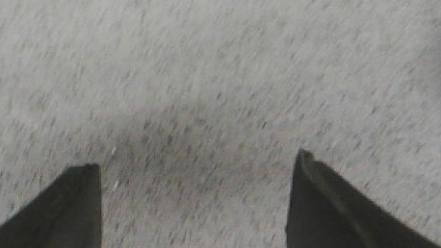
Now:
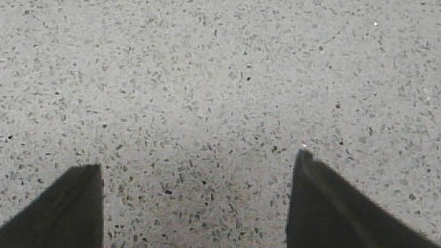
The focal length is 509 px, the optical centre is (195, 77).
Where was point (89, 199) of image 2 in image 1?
on the gripper
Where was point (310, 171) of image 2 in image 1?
on the gripper
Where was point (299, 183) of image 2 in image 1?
on the gripper
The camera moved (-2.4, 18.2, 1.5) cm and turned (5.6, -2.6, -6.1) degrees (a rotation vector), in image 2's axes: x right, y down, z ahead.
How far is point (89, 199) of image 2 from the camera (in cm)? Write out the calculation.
Same point in image 1: it moves with the camera, so can't triangulate
Depth by eye: about 10.7 cm
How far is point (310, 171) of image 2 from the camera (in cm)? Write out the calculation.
Same point in image 1: it moves with the camera, so can't triangulate
Depth by eye: about 10.7 cm
